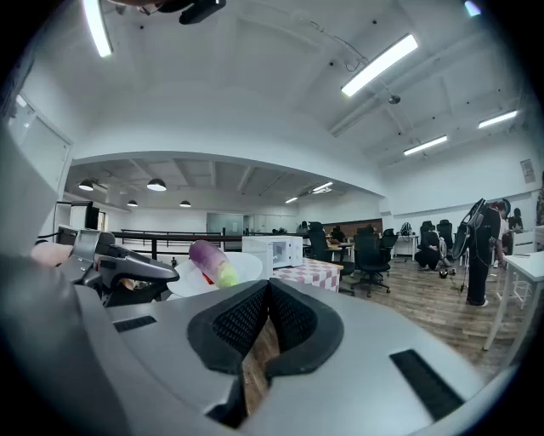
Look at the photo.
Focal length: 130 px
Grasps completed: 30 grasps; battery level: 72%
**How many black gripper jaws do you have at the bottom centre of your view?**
Two jaws

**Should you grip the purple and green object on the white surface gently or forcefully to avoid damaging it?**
Gently

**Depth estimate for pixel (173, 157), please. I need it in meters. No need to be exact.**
around 1.6 meters

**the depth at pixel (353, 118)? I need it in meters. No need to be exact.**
around 2.2 meters

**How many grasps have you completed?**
I have completed 30 grasps.

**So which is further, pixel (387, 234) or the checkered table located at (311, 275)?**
pixel (387, 234)

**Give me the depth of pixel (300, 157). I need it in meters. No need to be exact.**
around 2.4 meters

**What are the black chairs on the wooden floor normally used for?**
Sitting on

